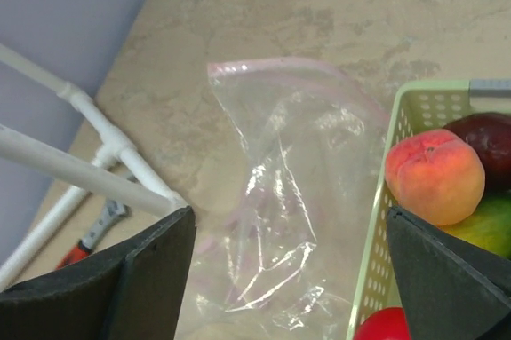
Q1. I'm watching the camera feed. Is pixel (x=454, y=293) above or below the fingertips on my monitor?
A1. Below

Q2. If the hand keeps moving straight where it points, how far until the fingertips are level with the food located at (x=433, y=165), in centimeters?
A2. 11.0

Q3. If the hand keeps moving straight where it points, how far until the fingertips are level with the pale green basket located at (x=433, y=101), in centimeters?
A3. 21.0

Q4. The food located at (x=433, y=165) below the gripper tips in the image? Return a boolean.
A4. False

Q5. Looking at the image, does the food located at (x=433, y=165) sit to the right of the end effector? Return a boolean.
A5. True

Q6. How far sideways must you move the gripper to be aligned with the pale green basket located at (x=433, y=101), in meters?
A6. 0.137 to the right

